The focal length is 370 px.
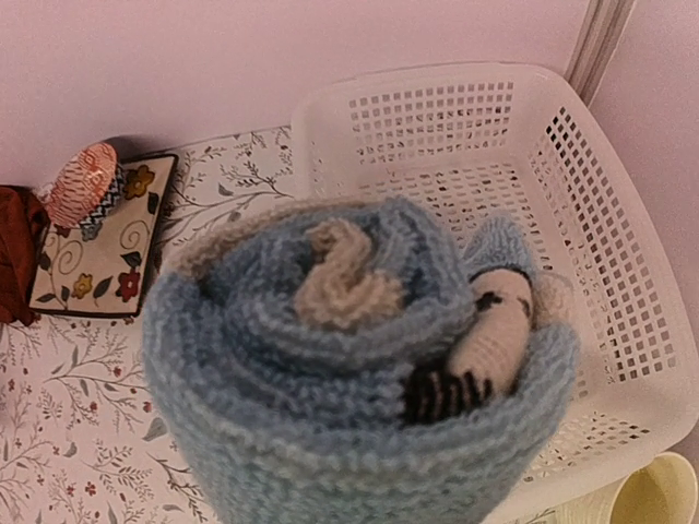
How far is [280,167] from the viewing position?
1.337 ft

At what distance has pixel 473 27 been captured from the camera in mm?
310

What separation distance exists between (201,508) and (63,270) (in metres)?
0.331

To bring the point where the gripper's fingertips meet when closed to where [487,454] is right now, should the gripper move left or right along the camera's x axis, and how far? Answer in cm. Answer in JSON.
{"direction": "right", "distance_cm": 2.2}

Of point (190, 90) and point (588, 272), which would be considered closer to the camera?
point (588, 272)

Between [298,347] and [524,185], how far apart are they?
0.371 meters

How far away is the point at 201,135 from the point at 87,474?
427 millimetres

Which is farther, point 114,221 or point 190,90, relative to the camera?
point 114,221

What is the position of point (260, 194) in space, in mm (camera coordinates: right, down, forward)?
(-99, -71, 395)

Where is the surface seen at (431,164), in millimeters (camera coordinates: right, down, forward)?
(85, -101, 379)

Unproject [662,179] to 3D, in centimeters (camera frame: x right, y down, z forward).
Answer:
(29.2, -7.5, 25.9)

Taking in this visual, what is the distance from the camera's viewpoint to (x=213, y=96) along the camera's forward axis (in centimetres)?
37.8

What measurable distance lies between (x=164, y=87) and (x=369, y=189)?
0.859 feet

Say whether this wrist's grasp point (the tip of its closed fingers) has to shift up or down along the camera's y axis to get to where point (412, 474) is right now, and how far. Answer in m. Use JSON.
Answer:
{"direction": "up", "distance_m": 0.018}

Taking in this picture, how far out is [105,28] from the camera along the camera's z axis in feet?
0.873

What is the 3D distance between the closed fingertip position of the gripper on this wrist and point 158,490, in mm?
311

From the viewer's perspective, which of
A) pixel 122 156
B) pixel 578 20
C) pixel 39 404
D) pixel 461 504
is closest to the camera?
pixel 461 504

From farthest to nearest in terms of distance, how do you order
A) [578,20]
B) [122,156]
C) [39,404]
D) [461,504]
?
1. [122,156]
2. [39,404]
3. [578,20]
4. [461,504]

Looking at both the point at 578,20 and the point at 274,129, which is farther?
the point at 274,129

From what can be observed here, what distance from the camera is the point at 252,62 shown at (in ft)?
1.125

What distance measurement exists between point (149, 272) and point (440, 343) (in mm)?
373

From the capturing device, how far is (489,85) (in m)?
0.308

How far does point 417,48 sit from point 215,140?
269 mm

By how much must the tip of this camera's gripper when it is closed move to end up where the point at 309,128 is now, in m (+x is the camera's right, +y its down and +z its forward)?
(-0.036, -0.163, 0.205)

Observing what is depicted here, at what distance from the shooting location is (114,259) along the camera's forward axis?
37.3 centimetres

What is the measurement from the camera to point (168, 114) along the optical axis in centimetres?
39.0

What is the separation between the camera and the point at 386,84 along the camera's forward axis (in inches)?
12.00
